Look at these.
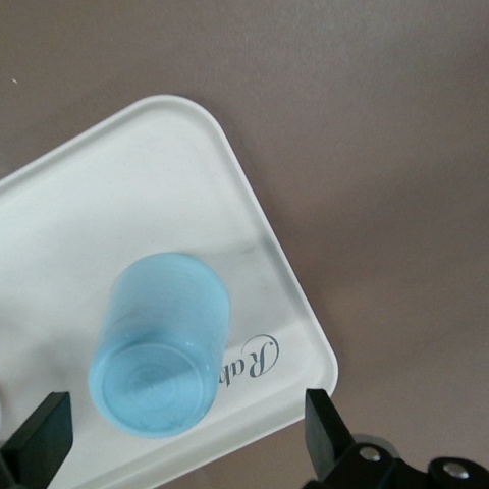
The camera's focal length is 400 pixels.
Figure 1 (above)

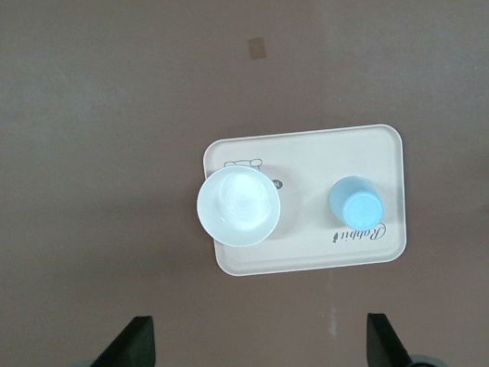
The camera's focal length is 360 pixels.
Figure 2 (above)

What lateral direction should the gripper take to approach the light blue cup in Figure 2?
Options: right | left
right
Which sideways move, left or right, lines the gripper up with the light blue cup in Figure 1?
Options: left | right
left
